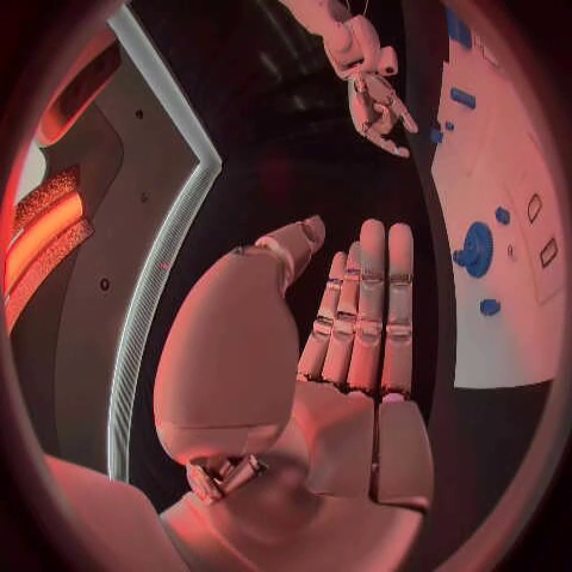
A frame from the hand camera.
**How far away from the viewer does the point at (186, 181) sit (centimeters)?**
roughly 124.6 centimeters

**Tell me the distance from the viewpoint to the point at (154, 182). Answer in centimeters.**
roughly 101.3 centimeters

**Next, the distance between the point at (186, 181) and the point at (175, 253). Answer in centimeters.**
roughly 58.2 centimeters

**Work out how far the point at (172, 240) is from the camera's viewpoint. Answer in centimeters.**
roughly 116.7 centimeters

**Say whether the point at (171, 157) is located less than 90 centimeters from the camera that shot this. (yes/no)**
no

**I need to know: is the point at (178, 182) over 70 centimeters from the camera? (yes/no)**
yes

